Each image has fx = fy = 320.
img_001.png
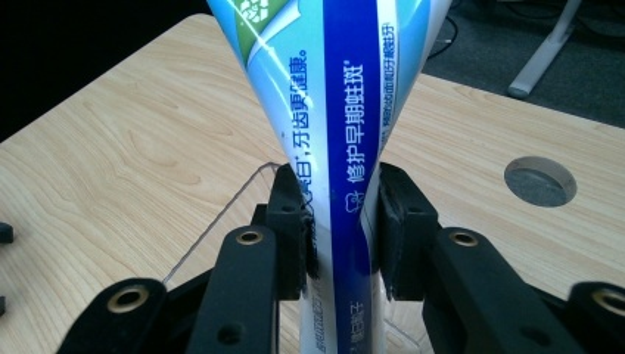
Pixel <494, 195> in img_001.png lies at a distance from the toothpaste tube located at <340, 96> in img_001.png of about 22.6 centimeters.
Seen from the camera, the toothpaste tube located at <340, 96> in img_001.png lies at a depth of 7.6 centimeters.
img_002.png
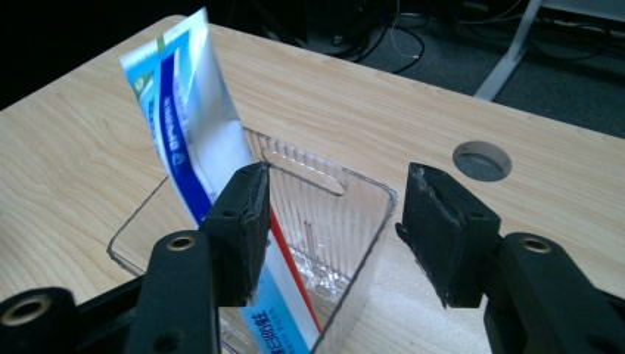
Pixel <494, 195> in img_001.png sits 25.2 centimeters from the camera.
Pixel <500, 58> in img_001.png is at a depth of 131.6 centimeters.
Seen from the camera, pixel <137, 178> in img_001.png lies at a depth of 32.8 centimeters.
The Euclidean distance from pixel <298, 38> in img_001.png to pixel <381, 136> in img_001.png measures 3.0 centimeters.
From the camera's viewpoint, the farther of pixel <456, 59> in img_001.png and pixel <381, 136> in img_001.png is pixel <456, 59> in img_001.png.
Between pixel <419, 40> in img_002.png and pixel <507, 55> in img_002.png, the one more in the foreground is pixel <507, 55> in img_002.png.
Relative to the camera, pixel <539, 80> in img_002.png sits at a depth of 133.5 centimeters.
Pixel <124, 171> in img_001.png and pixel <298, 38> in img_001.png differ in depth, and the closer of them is pixel <298, 38> in img_001.png.
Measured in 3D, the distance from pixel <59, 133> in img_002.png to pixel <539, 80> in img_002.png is 162.0 centimeters.
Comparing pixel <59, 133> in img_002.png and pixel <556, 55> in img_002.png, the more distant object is pixel <556, 55> in img_002.png.
